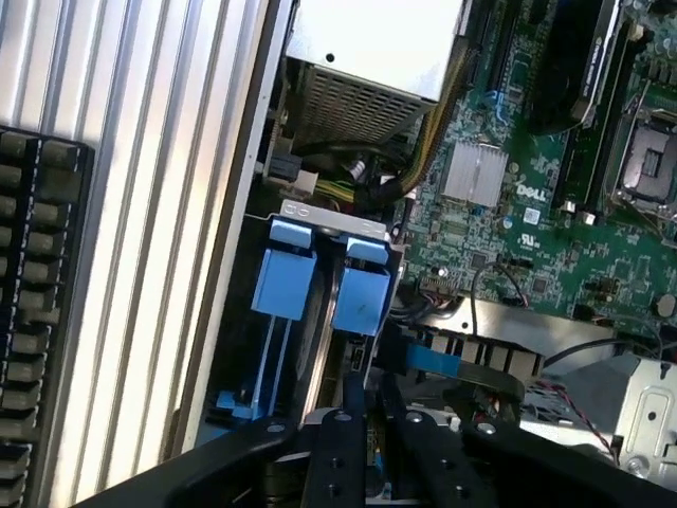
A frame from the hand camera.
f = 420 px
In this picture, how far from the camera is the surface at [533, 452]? 0.088 m
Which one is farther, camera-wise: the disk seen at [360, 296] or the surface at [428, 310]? the surface at [428, 310]
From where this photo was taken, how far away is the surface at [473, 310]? 0.303 m
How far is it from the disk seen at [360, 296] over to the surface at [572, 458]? 0.102 m
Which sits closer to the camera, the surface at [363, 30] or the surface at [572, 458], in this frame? the surface at [572, 458]
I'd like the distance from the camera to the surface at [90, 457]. 0.320 m
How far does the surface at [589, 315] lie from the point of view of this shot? 0.335 m
